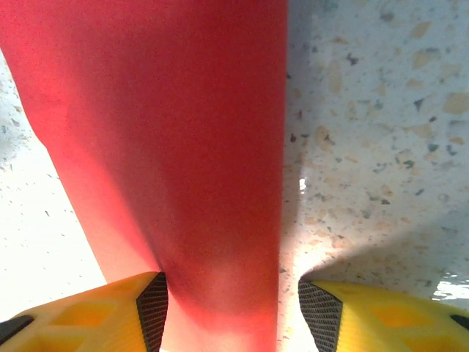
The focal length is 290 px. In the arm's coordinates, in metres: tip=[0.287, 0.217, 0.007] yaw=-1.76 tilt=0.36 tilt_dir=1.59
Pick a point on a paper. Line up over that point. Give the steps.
Paper: pixel (168, 133)
Where the gripper would land: (239, 285)
Offset right in the picture ~ -0.018 m
Offset up in the picture ~ 0.051 m
Picture right, in the arm's axes = (cos(yaw), sin(yaw)) = (cos(-1.76), sin(-1.76)) = (-0.188, -0.982)
Picture up, in the arm's axes = (-sin(yaw), cos(yaw)) = (0.982, -0.188)
Move = offset right * picture right + offset up * picture up = -0.018 * (-0.188, -0.982) + 0.051 * (0.982, -0.188) = (0.053, 0.008) m
New position = tip + move = (0.287, 0.217) + (0.053, 0.008) = (0.340, 0.225) m
Distance to move = sqrt(0.053**2 + 0.008**2) = 0.054 m
Already lined up (within 0.02 m)? 0.054 >= 0.02, so no
